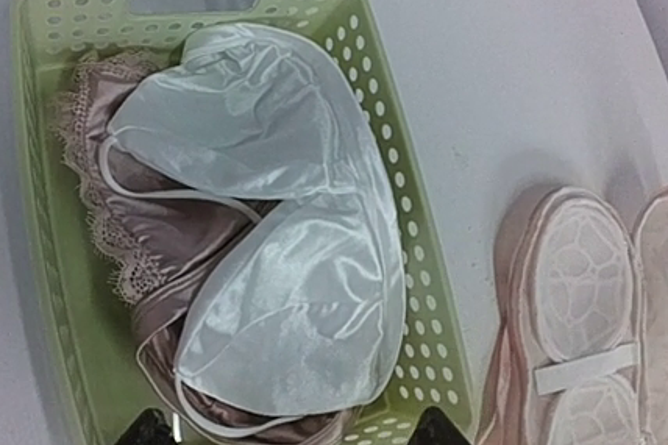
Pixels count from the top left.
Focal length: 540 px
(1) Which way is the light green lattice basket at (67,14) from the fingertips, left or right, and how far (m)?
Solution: It's 0.122 m left.
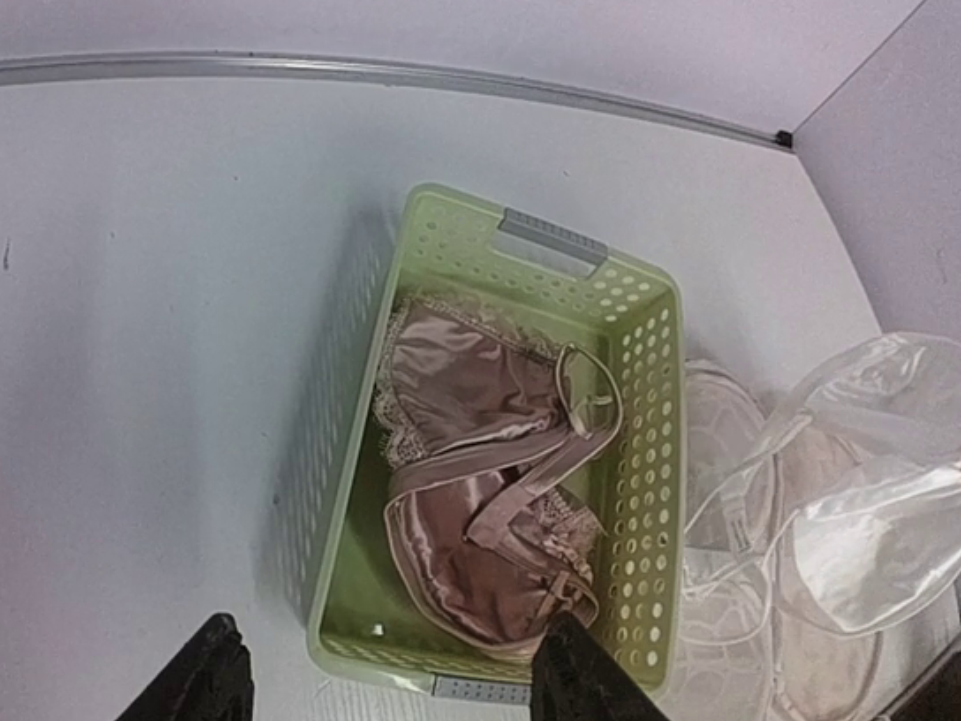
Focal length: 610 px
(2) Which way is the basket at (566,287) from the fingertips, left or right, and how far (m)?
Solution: It's 0.123 m right.
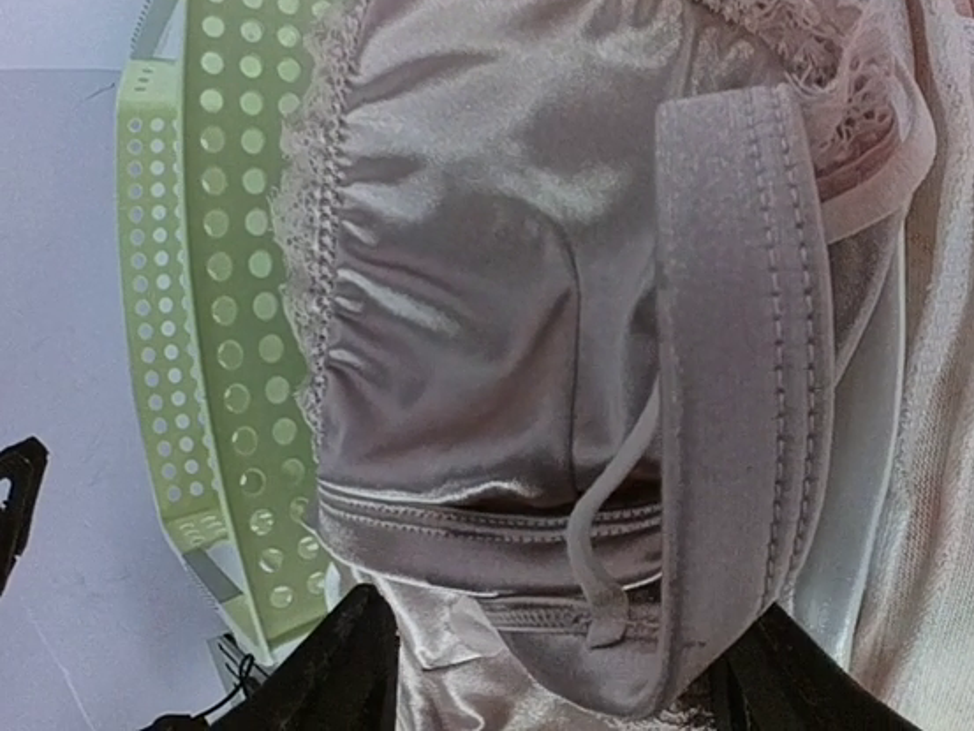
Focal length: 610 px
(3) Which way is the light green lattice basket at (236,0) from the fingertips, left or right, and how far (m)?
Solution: It's 0.116 m left.
